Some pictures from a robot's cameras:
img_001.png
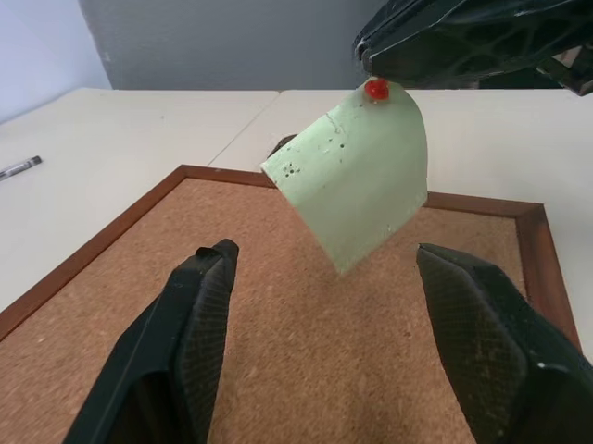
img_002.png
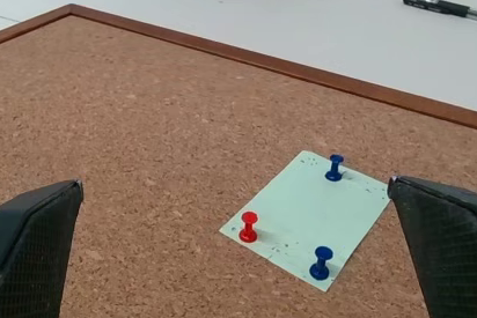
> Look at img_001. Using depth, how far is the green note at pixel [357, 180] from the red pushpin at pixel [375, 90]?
about 2.9cm
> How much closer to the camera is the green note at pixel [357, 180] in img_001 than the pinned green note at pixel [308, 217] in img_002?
8.1cm
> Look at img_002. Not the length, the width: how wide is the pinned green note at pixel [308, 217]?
about 4.9cm
